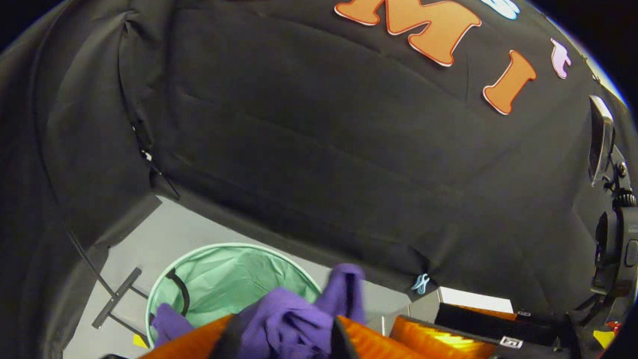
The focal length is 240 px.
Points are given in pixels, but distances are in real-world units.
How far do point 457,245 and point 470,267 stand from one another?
0.193m

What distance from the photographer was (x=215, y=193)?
825 millimetres

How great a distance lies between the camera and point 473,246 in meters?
0.766

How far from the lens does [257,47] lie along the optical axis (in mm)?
511

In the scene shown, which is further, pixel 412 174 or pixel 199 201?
pixel 199 201

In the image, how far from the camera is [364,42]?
0.475 metres

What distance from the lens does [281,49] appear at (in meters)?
0.510

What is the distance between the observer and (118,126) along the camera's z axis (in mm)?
519

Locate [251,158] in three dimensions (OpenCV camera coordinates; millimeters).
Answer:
(-204, -77, 713)

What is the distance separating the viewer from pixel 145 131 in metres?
0.655

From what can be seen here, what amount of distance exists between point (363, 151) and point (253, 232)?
533mm

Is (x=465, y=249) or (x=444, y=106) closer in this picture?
(x=444, y=106)

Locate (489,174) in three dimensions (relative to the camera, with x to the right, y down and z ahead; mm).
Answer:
(527, -45, 608)

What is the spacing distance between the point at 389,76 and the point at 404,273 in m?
0.880

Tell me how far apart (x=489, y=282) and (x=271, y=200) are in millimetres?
1101

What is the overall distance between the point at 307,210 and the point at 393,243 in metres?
0.352

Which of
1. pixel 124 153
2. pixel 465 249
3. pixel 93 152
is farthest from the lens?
pixel 465 249

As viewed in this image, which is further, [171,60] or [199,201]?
[199,201]

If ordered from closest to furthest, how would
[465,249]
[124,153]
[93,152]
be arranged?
[93,152] < [124,153] < [465,249]

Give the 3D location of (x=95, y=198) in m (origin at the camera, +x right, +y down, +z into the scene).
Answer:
(-0.669, 0.027, 0.490)

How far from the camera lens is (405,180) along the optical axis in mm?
677

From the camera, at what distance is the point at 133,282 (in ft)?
1.671

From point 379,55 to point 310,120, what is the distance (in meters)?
0.267
